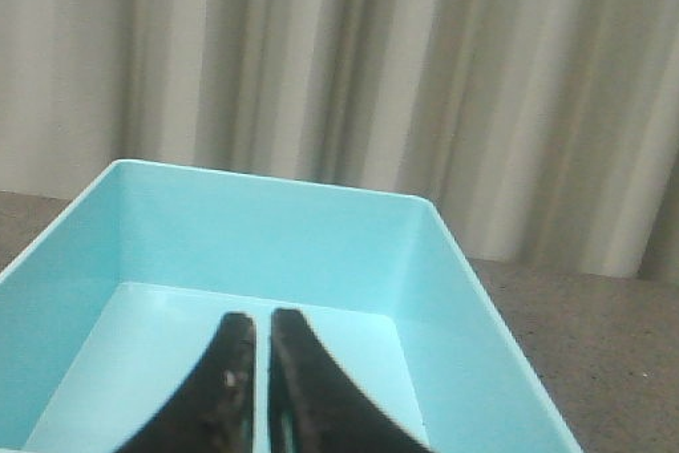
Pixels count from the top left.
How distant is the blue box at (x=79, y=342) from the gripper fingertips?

13.4 inches.

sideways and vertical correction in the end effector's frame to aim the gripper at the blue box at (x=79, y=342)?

4.5 inches left / 6.5 inches down.

